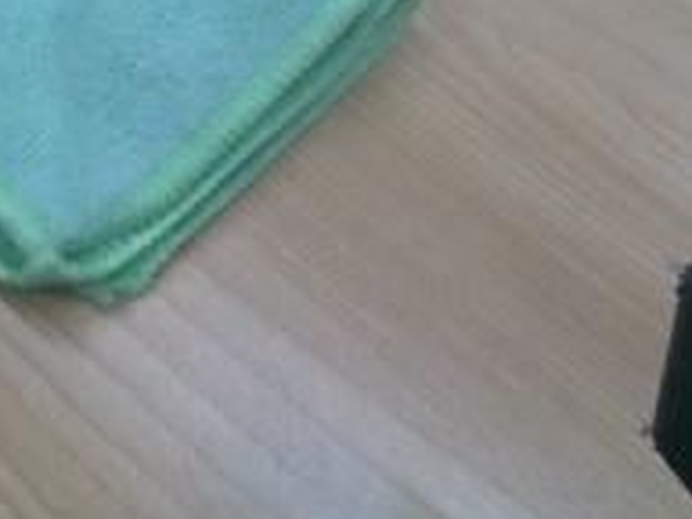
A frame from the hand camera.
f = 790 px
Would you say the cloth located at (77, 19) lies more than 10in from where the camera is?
No.

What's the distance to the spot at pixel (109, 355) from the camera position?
The depth of the spot at pixel (109, 355) is 15.5cm.

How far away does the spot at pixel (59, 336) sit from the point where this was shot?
The spot at pixel (59, 336) appears at a camera distance of 15.5cm.

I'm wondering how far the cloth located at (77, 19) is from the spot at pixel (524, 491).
Measured in 3D, the distance from the spot at pixel (524, 491) to the cloth located at (77, 19) is 13.5cm.

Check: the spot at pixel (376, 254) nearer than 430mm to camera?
Yes.

